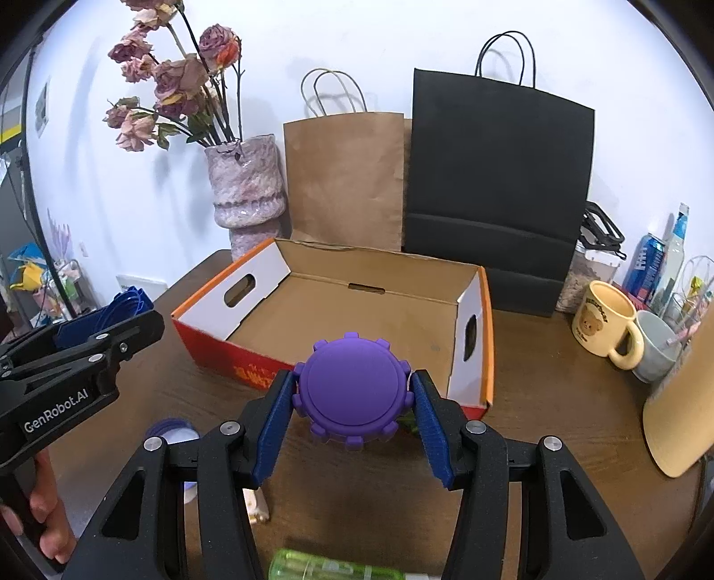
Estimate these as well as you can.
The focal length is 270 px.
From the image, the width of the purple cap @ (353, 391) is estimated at 2.0 inches.
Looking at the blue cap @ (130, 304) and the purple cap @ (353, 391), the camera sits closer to the purple cap.
